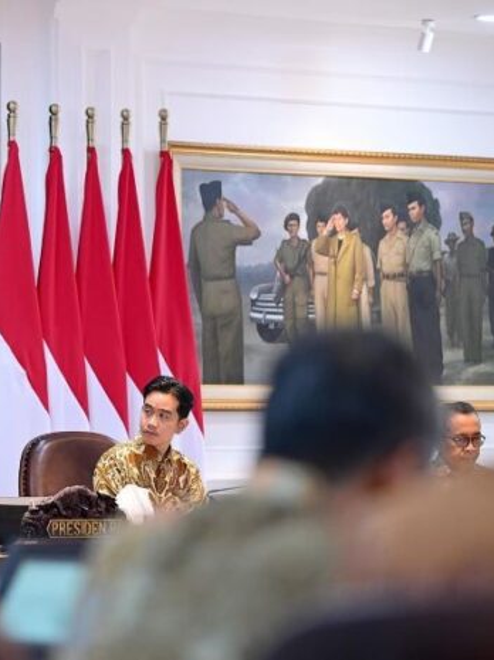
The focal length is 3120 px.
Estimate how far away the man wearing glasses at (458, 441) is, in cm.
1396.2
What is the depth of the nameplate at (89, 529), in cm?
1046.2
